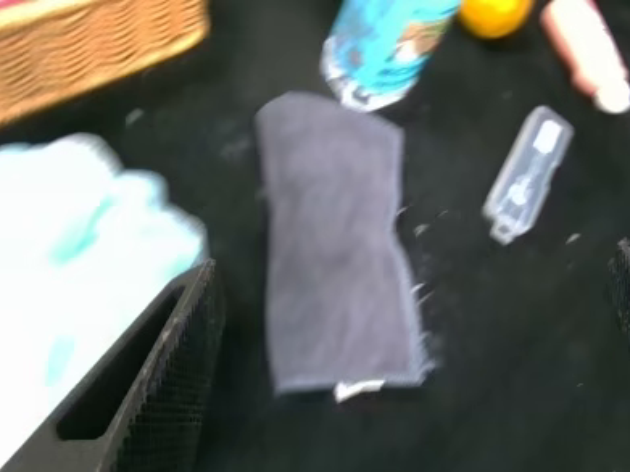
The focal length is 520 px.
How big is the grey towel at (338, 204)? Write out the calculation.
True span ~ 17.2 cm
Edge pixels: (333, 101), (348, 384)
Span in the image = sqrt((348 - 333)**2 + (384 - 101)**2) = 283 px
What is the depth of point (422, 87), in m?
0.408
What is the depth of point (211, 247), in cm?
30.0
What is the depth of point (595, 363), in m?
0.371
